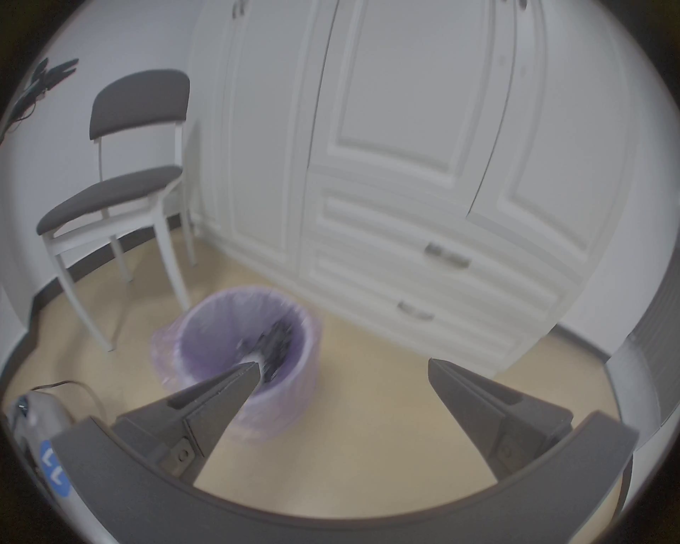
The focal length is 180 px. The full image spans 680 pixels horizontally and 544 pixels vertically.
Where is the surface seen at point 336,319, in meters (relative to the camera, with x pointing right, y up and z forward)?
(-0.014, -0.165, 0.639)

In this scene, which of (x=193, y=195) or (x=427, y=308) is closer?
(x=427, y=308)

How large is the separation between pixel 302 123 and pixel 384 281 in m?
0.466

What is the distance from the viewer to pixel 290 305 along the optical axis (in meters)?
0.345

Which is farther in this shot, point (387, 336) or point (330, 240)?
point (387, 336)

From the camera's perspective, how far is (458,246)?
366 millimetres

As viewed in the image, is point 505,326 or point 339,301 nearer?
point 505,326

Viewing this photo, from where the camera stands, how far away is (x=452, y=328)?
464 millimetres

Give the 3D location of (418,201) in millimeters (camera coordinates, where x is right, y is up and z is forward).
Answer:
(168, 153, 363)

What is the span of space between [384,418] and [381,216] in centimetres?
50.8

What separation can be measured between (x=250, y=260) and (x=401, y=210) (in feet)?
2.099

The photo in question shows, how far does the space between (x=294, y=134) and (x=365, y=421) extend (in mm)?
749

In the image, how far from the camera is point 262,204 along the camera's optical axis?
21.90 inches

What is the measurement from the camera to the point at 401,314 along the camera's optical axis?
523 mm

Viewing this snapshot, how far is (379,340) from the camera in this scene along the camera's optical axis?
594mm

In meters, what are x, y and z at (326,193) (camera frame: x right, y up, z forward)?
(-0.035, 0.202, 0.448)

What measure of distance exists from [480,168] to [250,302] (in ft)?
1.765

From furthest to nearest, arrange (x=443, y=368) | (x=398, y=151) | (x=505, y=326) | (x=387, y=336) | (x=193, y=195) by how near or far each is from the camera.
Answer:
1. (x=193, y=195)
2. (x=387, y=336)
3. (x=505, y=326)
4. (x=398, y=151)
5. (x=443, y=368)

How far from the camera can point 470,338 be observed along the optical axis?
0.452 metres

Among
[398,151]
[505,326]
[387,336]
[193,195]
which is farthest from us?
[193,195]

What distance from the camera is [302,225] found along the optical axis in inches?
20.79

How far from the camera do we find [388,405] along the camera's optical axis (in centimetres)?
42.0

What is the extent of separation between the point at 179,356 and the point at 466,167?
0.599 metres
